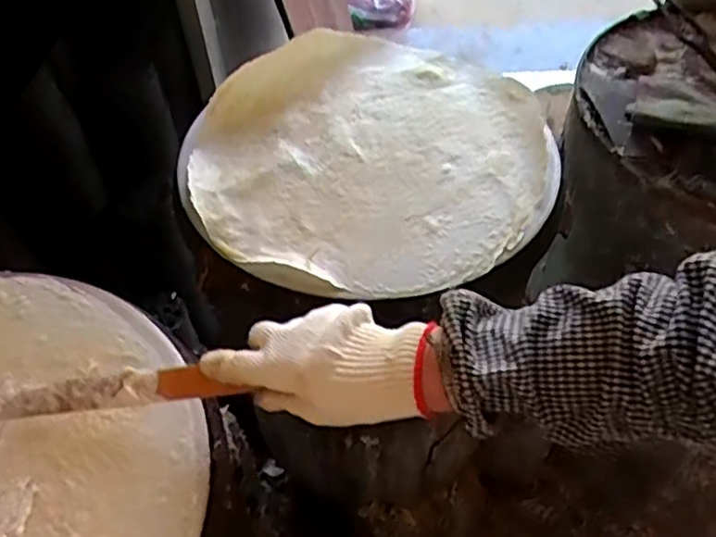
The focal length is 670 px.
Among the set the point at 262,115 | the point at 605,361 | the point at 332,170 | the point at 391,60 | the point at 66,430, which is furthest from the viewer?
the point at 391,60

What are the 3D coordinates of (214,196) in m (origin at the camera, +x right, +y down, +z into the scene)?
(-0.142, -0.071, 0.668)

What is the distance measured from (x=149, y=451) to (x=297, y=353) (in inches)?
6.37

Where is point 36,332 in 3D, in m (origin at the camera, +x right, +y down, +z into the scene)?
(-0.272, 0.055, 0.571)

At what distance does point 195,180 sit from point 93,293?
0.507ft

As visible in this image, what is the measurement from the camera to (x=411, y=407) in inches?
17.10

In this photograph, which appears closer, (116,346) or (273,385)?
(273,385)

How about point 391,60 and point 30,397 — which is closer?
point 30,397

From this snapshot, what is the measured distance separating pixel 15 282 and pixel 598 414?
0.50 meters

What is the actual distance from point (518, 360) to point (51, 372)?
382 mm

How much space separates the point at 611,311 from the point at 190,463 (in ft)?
1.07

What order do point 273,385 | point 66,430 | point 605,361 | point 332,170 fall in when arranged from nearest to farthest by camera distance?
1. point 605,361
2. point 273,385
3. point 66,430
4. point 332,170

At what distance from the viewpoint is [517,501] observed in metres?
1.39

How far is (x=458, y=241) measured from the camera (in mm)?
630

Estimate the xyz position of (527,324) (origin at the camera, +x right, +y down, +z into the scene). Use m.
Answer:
(0.102, 0.034, 0.407)

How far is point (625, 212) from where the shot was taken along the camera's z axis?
0.75 m

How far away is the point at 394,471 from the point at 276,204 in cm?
45.7

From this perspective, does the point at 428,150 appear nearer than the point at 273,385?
No

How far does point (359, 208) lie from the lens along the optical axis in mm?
656

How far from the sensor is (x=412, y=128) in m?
0.75

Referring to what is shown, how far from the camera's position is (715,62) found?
2.939ft

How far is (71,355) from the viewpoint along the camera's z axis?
1.846 feet

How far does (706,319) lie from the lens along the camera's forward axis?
35.2 cm
